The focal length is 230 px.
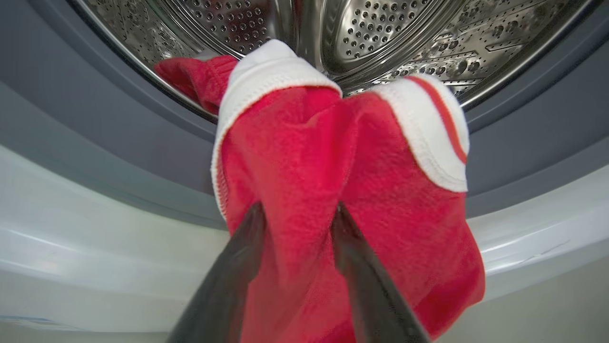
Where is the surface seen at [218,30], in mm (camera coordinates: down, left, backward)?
(-217, 133, -363)

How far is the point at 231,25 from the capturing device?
360 millimetres

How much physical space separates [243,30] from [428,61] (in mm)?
291

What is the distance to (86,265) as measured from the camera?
13.1 cm

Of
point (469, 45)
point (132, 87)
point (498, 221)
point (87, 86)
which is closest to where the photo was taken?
point (87, 86)

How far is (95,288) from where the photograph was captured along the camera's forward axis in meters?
0.136

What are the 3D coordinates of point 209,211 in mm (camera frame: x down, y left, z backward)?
(22, 46, -115)

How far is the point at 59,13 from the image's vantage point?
0.305 ft

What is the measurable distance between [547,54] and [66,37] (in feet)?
0.881

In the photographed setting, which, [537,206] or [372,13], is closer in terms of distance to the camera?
[537,206]

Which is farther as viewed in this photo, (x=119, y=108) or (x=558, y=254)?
(x=558, y=254)

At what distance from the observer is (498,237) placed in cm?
16.7

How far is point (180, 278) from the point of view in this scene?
162mm

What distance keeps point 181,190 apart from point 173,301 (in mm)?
108

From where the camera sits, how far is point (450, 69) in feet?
1.005

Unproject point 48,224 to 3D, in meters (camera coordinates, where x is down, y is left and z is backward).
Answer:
(0.028, 0.124, -0.107)

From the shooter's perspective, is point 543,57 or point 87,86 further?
point 543,57

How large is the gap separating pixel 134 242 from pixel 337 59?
0.390 m

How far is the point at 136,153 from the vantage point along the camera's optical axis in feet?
0.330

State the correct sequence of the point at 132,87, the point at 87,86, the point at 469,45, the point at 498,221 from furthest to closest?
1. the point at 469,45
2. the point at 498,221
3. the point at 132,87
4. the point at 87,86

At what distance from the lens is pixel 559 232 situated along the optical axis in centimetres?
15.4

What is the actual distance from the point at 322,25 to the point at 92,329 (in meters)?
0.512

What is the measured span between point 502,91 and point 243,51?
0.360m
